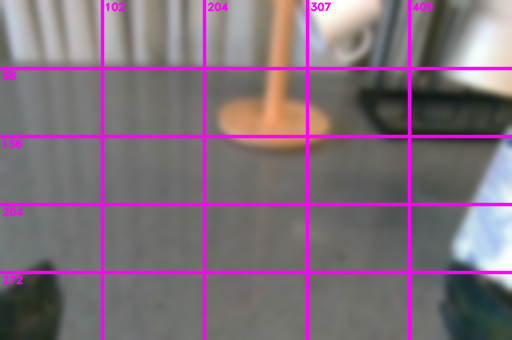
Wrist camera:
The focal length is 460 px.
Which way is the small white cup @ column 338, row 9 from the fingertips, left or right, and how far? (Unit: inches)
Right by 4.9 inches.

